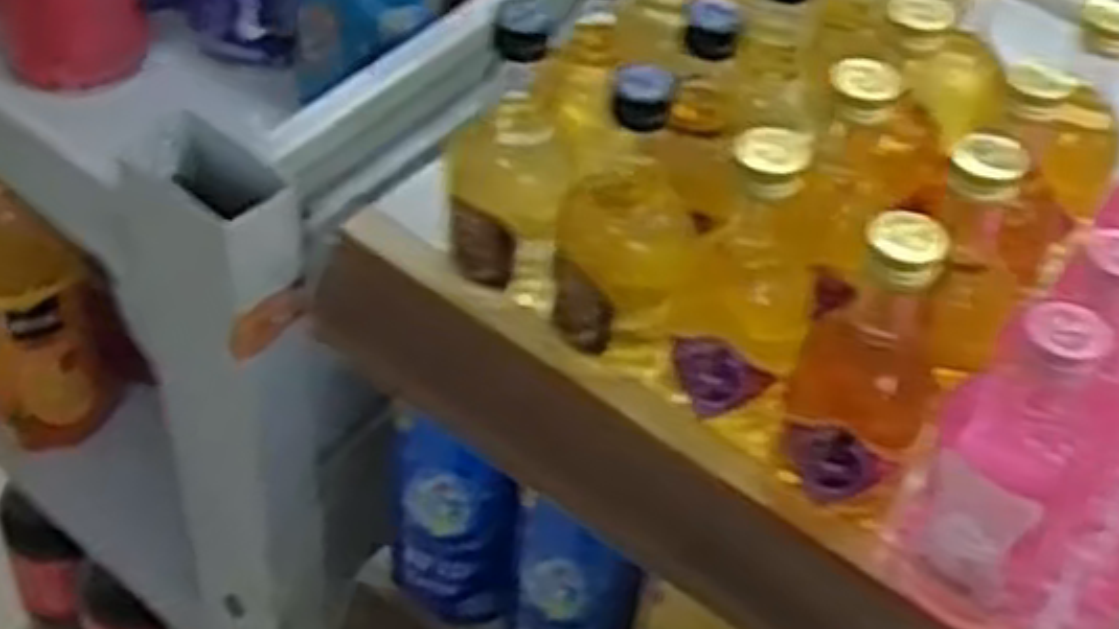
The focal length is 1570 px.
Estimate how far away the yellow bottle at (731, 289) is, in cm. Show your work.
Edges: (804, 133), (700, 420)
Actual size ≈ 8.5 cm
Apparent size = sqrt((804 - 700)^2 + (420 - 133)^2) = 305 px
Distance = focal length * actual size / apparent size = 1570 * 8.5 / 305 = 43.8 cm
